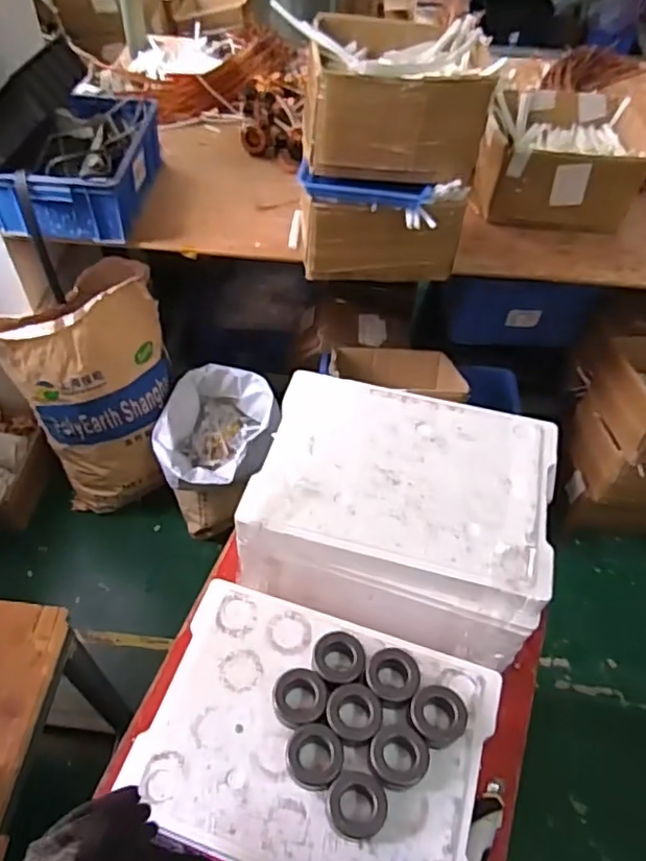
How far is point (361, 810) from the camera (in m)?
0.598
